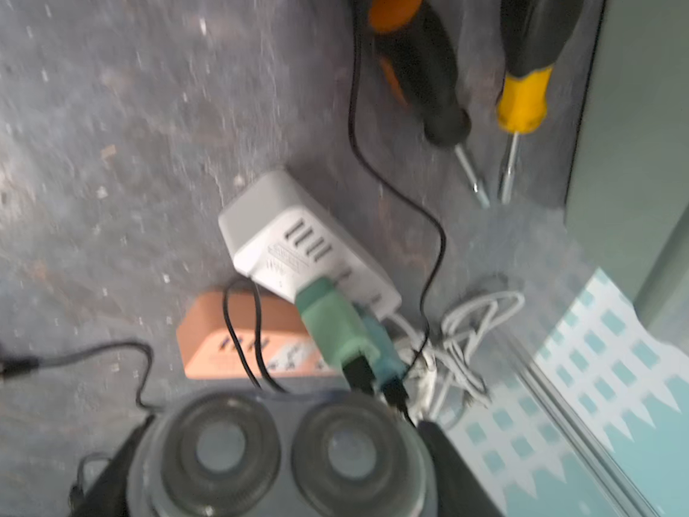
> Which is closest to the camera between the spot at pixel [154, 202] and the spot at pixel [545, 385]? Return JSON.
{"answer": "spot at pixel [154, 202]"}
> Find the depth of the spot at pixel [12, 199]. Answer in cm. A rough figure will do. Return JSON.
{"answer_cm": 15}
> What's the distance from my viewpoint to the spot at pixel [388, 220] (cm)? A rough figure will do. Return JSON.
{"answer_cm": 29}
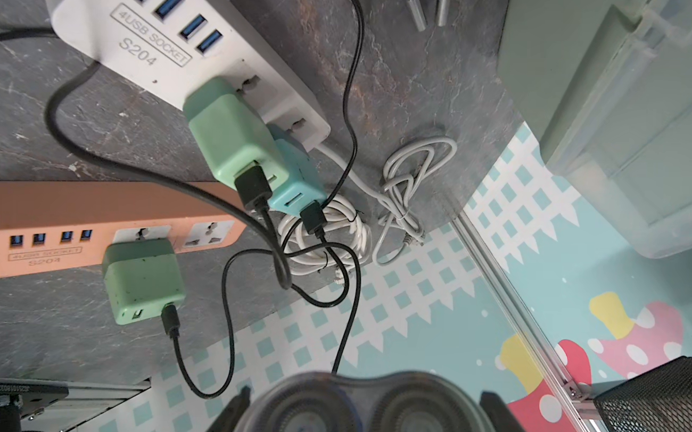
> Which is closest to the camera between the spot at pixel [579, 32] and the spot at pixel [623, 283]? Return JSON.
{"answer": "spot at pixel [579, 32]"}
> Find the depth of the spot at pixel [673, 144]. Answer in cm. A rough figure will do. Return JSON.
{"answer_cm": 20}
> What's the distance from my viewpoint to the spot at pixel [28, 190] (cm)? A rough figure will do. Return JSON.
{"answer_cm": 21}
